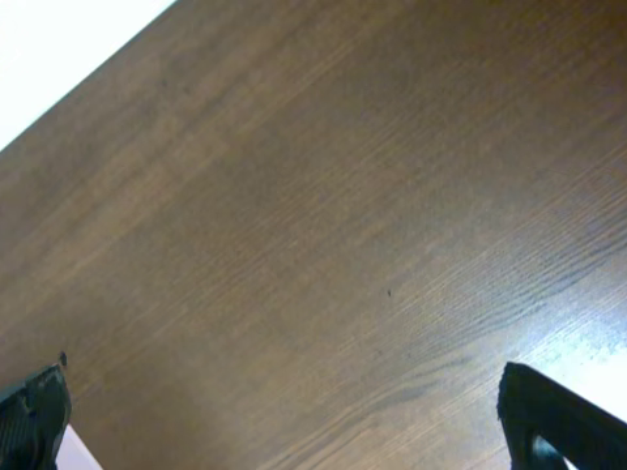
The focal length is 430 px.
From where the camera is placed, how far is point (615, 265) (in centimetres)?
36.7

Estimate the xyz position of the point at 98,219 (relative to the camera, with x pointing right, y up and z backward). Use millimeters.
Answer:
(-205, 14, -385)

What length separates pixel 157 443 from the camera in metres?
0.375

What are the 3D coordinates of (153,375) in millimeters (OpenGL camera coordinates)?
(-148, -130, -378)

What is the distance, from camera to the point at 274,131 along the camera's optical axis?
0.382 meters

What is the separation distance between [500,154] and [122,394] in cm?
40.0

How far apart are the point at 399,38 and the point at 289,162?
14.6cm

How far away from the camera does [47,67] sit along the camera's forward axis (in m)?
0.372

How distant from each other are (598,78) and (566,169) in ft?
0.261

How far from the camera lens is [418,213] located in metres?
0.374

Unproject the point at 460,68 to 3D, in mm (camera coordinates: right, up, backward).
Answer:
(126, 144, -377)

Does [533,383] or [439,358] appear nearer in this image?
[533,383]

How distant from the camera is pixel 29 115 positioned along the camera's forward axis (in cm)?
38.7

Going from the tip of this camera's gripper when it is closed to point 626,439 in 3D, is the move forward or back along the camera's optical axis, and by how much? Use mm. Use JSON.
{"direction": "back", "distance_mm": 26}

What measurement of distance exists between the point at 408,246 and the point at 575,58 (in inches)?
8.26

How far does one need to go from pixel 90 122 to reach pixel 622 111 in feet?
1.536

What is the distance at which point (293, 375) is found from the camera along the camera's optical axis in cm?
37.3

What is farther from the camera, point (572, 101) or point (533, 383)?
point (572, 101)

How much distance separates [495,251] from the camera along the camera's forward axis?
0.371 m

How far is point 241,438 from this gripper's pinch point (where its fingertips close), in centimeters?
32.0

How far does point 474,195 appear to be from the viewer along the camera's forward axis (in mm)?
373

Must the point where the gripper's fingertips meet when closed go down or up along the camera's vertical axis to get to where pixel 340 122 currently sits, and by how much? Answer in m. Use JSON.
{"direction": "up", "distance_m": 0.135}

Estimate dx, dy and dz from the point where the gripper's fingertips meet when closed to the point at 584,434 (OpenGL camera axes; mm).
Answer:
(53, 2, 21)

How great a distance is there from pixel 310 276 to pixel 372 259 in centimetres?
5.6
